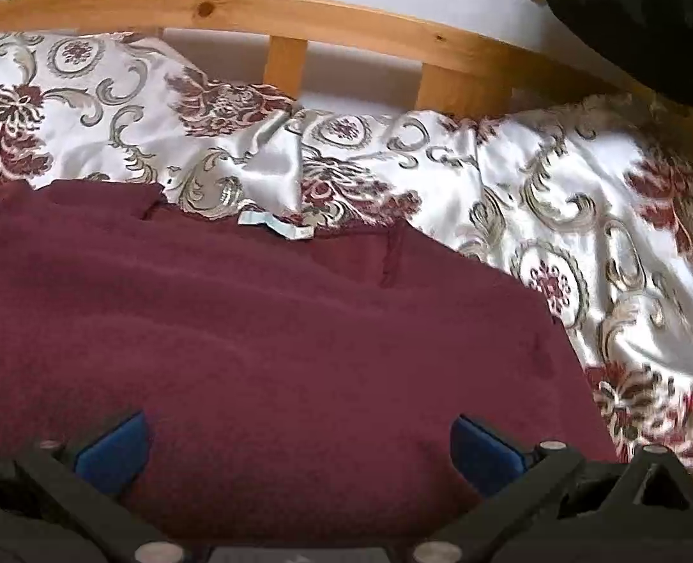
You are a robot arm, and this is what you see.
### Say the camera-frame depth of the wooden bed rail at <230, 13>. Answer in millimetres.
515 mm

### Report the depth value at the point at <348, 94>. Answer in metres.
0.579 m

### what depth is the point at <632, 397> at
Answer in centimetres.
26.1 cm

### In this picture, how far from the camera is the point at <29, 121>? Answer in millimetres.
378 mm

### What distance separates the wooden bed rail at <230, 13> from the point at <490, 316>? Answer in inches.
18.8 in

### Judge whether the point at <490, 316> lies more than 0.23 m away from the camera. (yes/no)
yes

